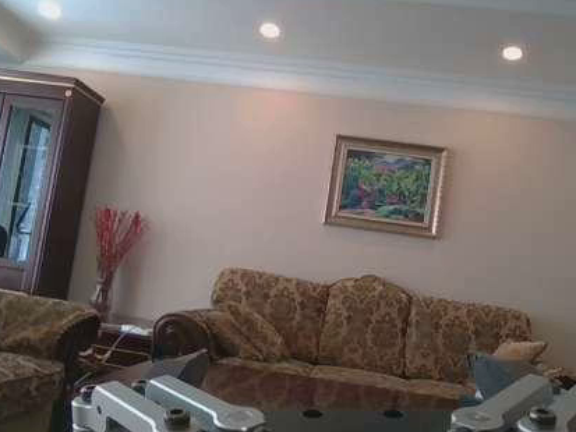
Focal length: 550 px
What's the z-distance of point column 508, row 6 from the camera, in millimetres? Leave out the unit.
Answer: 2889
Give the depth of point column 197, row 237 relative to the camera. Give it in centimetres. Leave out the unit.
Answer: 398
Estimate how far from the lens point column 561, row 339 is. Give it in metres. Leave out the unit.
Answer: 3.53
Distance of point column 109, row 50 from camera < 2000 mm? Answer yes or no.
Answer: No.
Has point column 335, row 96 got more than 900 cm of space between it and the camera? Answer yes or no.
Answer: No.
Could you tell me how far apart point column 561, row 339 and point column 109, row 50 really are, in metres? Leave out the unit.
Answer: 3.88
